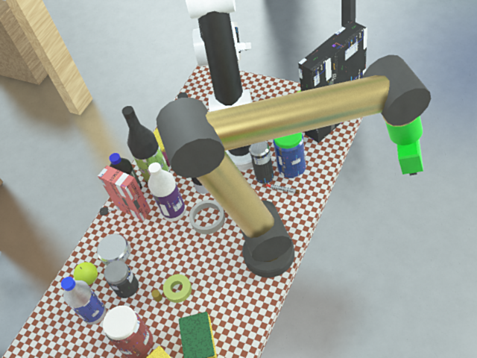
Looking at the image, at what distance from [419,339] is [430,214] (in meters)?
0.53

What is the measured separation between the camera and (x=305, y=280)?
2.18 m

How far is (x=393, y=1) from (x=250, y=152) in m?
1.99

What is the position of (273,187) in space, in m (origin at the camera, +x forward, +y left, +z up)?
(1.554, -0.097, -0.024)

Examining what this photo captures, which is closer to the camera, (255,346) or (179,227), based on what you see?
(255,346)

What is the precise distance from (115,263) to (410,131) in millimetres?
759

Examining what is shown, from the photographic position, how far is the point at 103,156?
107.25 inches

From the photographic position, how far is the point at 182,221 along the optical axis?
5.072 ft

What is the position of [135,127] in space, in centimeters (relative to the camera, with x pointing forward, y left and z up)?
(143.3, 26.2, 13.1)

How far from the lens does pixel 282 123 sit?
1.05 meters

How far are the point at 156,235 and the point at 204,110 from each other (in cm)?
59.9

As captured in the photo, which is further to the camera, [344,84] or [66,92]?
[66,92]

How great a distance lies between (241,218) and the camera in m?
1.21

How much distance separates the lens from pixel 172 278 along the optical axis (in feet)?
4.68

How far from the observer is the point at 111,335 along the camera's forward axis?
1234 millimetres

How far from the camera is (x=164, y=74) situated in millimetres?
3007
